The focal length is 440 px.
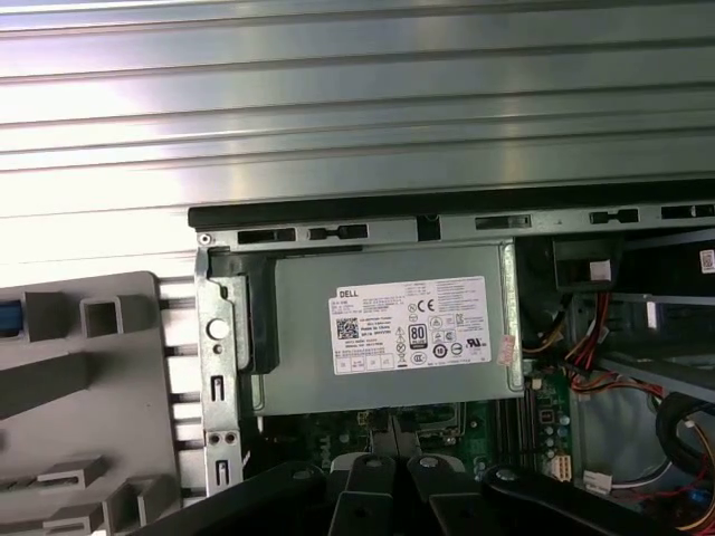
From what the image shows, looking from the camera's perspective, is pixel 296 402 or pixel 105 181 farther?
pixel 105 181

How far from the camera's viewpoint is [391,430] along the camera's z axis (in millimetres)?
147

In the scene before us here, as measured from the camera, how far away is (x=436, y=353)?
21.6 centimetres

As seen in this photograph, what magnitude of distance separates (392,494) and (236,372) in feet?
0.398

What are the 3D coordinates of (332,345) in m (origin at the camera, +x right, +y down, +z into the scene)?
(-0.012, 0.035, 0.215)

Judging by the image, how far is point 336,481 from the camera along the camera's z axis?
0.367ft

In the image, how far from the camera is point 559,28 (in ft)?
1.253

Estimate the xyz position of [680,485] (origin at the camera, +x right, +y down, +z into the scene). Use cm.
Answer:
(26.5, 17.4, 35.8)

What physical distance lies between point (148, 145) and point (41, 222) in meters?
0.110

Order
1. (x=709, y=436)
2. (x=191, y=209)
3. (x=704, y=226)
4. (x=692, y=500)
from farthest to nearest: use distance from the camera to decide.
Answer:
1. (x=692, y=500)
2. (x=709, y=436)
3. (x=704, y=226)
4. (x=191, y=209)

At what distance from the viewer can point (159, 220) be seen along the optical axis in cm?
37.1

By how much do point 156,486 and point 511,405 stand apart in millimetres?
288

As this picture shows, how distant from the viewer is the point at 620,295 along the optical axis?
31.3cm

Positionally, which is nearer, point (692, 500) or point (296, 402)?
point (296, 402)

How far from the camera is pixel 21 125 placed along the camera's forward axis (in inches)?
14.56

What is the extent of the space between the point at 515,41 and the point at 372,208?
0.277 m

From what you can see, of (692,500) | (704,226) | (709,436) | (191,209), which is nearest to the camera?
(191,209)

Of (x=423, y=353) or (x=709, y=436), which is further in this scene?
(x=709, y=436)

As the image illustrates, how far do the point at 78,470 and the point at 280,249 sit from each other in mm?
274

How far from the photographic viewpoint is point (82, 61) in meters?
0.372

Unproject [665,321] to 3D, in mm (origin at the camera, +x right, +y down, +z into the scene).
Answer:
(258, 40, 366)

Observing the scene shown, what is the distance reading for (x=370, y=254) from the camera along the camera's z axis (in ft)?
0.707

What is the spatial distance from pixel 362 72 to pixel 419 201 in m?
0.221
